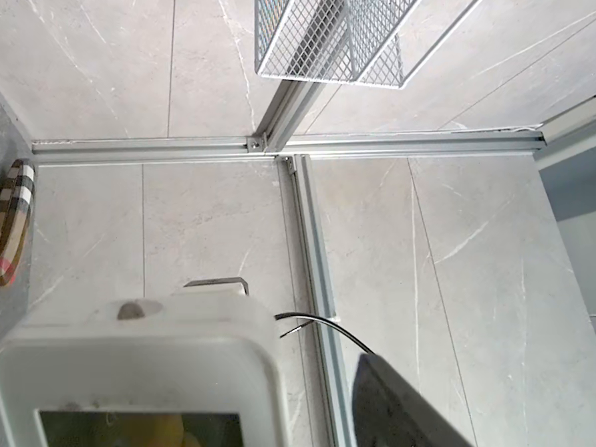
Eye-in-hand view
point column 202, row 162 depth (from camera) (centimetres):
82
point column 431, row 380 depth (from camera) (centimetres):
86
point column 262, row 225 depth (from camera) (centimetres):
83
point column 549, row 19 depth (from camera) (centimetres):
60
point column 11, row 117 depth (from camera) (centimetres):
56
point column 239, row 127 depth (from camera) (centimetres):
78
